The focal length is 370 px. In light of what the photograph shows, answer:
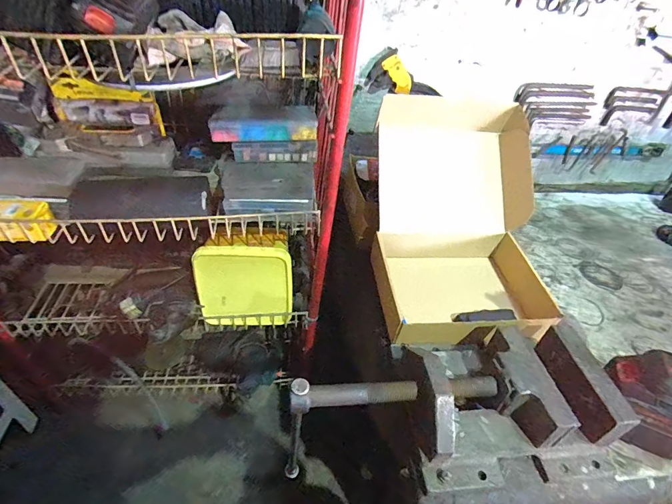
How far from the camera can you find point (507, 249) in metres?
0.726

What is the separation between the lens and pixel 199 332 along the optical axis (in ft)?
3.514

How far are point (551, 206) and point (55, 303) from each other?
4.079 ft

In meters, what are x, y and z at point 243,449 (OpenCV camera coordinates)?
(-0.246, 0.527, 0.994)

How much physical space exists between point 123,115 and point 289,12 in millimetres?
367

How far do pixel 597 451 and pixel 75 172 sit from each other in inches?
35.13

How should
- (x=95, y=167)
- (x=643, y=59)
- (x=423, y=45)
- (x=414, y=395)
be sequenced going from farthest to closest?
(x=643, y=59)
(x=423, y=45)
(x=95, y=167)
(x=414, y=395)

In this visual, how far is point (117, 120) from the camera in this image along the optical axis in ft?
2.306

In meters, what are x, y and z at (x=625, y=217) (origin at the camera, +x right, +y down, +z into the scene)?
(0.761, -0.092, 0.981)

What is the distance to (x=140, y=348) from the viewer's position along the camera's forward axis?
1.040 meters

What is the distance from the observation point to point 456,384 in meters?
0.488

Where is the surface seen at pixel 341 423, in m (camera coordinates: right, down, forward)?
(0.014, 0.467, 1.018)

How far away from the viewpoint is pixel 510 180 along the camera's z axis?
0.722 meters

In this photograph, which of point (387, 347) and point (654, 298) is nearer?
point (387, 347)

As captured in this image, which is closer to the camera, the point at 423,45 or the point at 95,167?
the point at 95,167

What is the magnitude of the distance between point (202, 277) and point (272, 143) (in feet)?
0.971

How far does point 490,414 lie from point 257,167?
1.776 ft

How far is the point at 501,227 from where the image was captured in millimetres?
724

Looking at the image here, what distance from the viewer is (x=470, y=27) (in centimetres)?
72.5

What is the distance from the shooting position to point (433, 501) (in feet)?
1.447

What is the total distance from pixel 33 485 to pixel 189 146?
862mm

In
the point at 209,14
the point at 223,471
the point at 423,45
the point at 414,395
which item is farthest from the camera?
the point at 223,471
